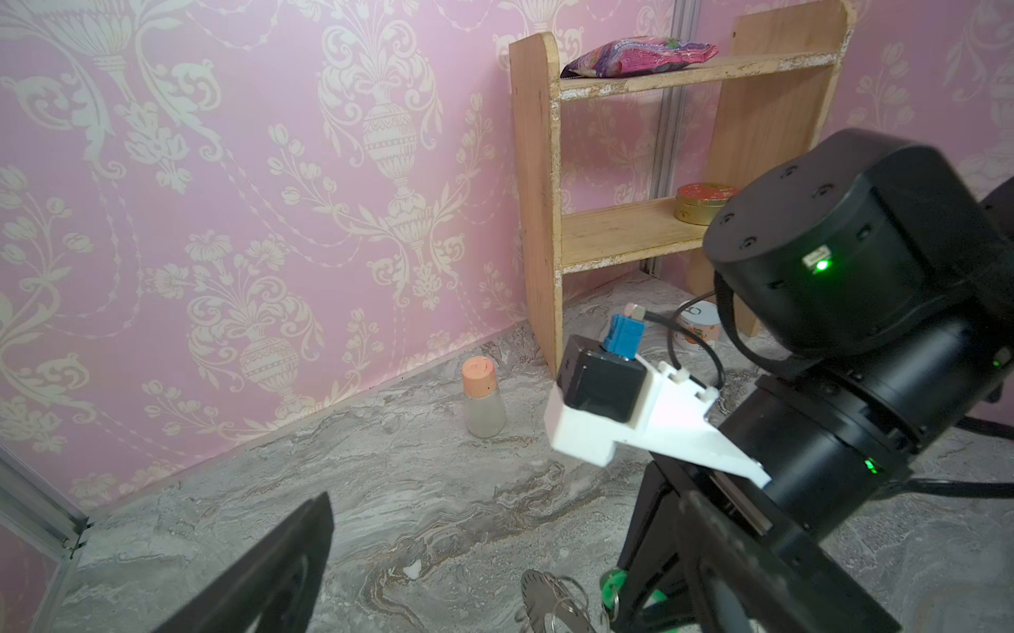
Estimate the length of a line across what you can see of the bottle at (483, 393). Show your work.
Real span ≈ 12.4 cm
Opposite edges: (480, 356), (487, 437)
Apparent span = √((487 - 480)² + (437 - 356)²) = 81 px
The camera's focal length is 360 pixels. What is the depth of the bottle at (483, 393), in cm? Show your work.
Depth = focal length × real span / apparent span = 360 × 12.4 / 81 = 55.1 cm
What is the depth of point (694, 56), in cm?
42.7
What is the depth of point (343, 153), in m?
0.522
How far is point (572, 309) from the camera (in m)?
0.823
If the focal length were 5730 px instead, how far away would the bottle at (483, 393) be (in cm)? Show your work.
Depth = focal length × real span / apparent span = 5730 × 12.4 / 81 = 877.2 cm
